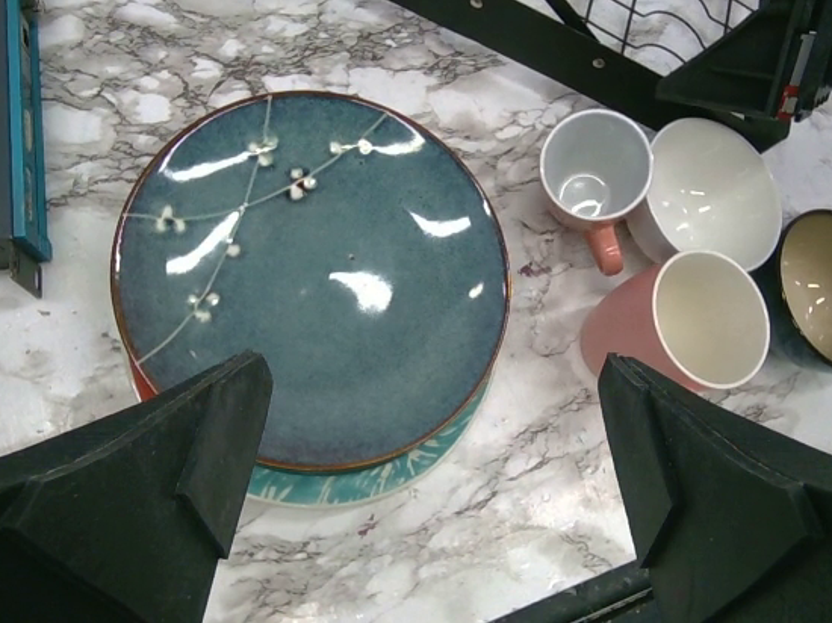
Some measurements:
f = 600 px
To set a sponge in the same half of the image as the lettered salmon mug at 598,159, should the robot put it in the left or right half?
Right
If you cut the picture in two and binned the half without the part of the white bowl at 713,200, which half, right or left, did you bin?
Left
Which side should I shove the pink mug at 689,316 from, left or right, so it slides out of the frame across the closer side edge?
Left
